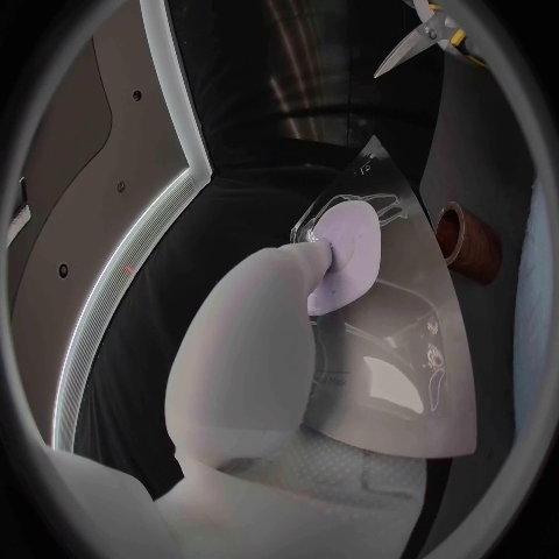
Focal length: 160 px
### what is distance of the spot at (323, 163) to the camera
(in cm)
Approx. 97.1 cm

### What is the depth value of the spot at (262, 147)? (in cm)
Approx. 104.9 cm

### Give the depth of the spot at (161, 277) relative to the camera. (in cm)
Approx. 87.0 cm

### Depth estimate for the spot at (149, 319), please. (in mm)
Approx. 729 mm

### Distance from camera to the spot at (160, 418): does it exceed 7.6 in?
Yes

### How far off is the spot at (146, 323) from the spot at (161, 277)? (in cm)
Approx. 26.5 cm

